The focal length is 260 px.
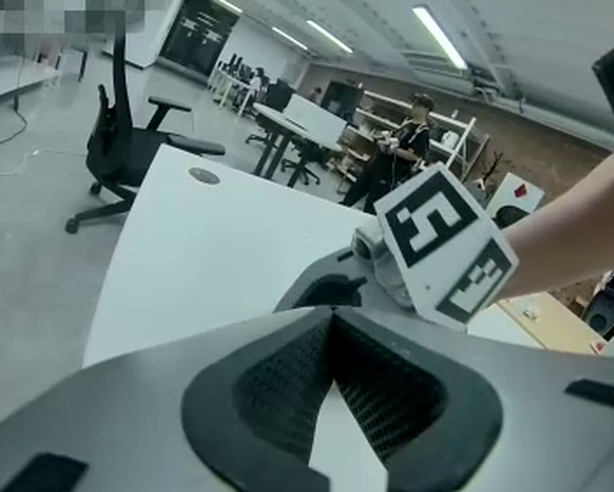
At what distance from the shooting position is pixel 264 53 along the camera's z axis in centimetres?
495.5

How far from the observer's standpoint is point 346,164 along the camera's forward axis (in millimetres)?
4708

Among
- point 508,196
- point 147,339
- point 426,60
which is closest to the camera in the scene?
point 147,339

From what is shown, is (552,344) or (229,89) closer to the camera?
(552,344)

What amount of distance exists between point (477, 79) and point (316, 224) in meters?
4.393

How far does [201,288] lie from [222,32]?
268.16 inches

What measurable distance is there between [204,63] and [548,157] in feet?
22.963

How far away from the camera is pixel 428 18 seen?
1.956 m

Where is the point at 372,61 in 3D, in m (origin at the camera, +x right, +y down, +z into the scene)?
(1.387, -3.881, 4.606)

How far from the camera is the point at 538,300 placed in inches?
36.60

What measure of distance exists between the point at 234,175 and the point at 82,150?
195.0 centimetres

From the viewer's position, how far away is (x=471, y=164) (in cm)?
350.3

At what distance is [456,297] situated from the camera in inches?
5.86

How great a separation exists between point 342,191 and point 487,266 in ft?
13.146

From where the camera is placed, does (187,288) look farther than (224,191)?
No

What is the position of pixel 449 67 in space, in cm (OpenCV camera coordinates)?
(228.0, -275.2, 319.3)

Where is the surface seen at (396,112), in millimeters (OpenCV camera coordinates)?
(1655, -2400, 4224)

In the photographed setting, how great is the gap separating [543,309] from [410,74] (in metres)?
5.089

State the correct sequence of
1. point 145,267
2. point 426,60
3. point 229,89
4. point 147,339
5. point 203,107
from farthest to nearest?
point 229,89
point 203,107
point 426,60
point 145,267
point 147,339

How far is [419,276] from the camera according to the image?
15.4 cm

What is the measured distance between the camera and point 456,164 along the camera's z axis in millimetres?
3594

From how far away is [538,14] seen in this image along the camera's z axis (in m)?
1.292

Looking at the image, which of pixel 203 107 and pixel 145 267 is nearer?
pixel 145 267
